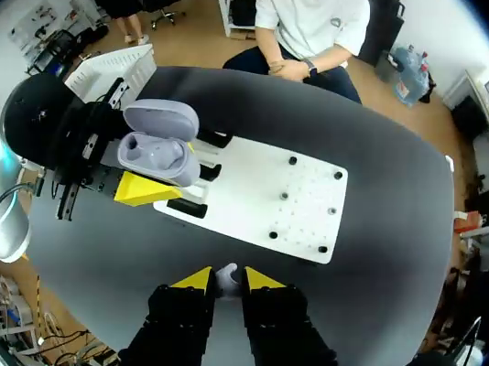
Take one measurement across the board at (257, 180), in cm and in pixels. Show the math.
Actual size: about 15.9 cm
Opposite edges: (240, 239), (268, 144)
Size in the image = sqrt((268 - 240)^2 + (239 - 144)^2) = 99 px
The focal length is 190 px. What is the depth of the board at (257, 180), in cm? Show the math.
Distance = focal length * actual size / size in the image = 190 * 15.9 / 99 = 30.5 cm
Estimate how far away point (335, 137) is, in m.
0.308
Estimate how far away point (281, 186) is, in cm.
29.2
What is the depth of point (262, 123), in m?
0.327
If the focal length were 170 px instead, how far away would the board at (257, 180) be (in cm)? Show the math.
Distance = focal length * actual size / size in the image = 170 * 15.9 / 99 = 27.3 cm
